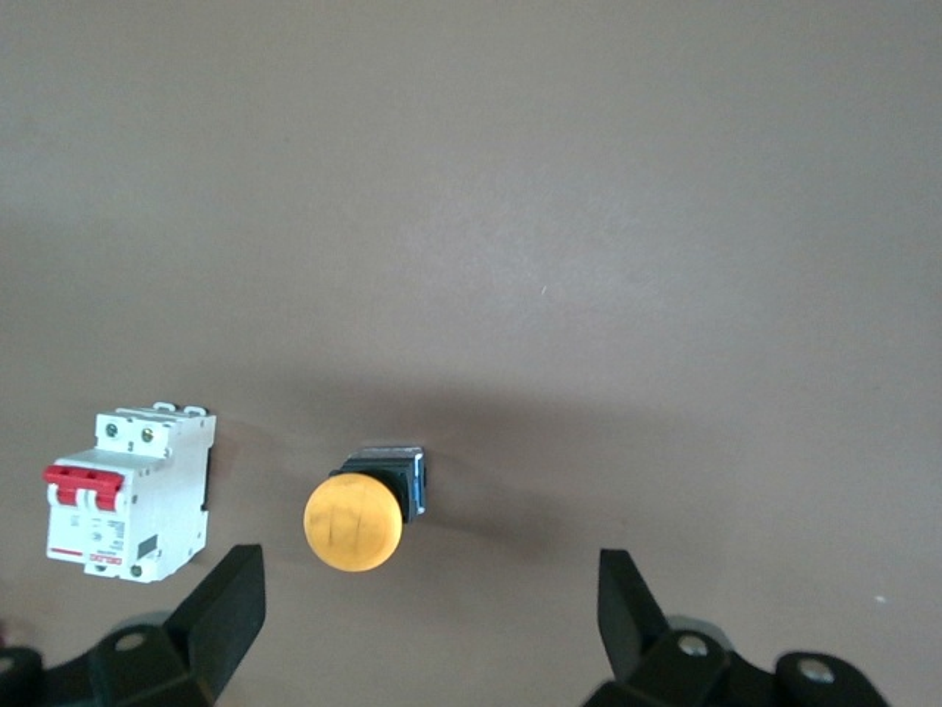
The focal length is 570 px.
Seen from the wrist camera, the yellow button at column 355, row 519 is offset from the fingertips by 35 mm left.
The fingertips would draw level with the yellow button at column 355, row 519 after a forward move of 57 mm.
